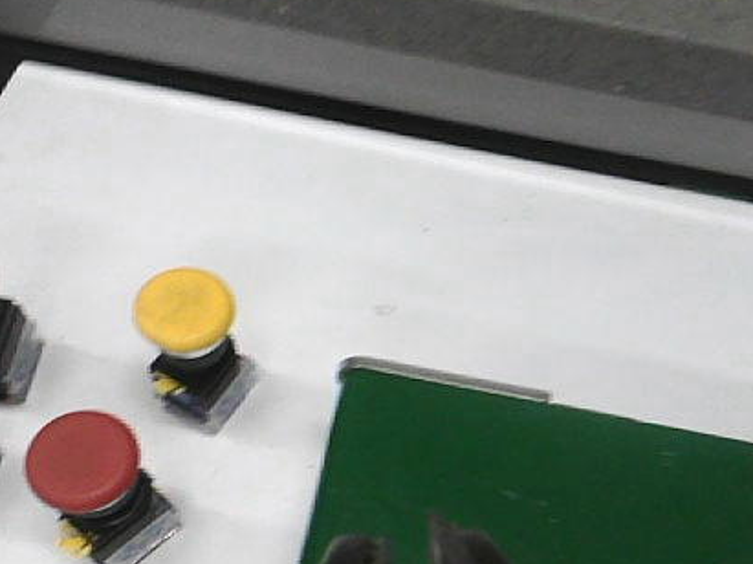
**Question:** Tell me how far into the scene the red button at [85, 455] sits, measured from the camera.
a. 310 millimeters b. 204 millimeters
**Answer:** a

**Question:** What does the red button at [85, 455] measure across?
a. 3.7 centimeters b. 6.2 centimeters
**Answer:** a

